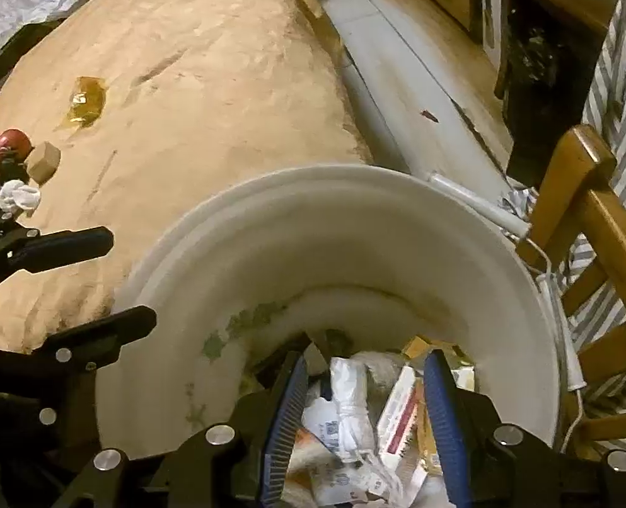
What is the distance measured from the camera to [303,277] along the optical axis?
0.34 metres

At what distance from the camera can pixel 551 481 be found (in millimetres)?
54

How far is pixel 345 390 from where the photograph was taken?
0.36 m

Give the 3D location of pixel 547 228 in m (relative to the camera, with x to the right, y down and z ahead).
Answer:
(0.193, -0.022, 0.278)

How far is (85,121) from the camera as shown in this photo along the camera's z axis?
479 millimetres

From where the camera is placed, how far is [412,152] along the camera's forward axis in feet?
3.27

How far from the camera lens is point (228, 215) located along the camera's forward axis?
0.27 m

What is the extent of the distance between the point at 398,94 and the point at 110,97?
885 millimetres

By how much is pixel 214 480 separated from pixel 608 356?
13.08 inches

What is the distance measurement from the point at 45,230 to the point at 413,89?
1.08 m

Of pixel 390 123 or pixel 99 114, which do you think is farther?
pixel 390 123

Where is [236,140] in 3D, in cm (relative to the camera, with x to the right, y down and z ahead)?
(-7.3, -10.4, 34.1)

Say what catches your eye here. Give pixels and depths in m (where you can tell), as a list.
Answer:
- amber wrapper [86, 104]: 0.471 m
- white bin [302, 186]: 0.258 m
- crumpled white tissue [19, 197]
- small cardboard box [45, 162]: 0.446 m

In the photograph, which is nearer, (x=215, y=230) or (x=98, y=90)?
(x=215, y=230)

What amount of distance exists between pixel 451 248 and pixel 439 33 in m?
1.32

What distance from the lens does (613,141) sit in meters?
0.52

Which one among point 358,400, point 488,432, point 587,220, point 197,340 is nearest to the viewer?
point 488,432

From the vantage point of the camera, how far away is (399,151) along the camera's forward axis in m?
1.01
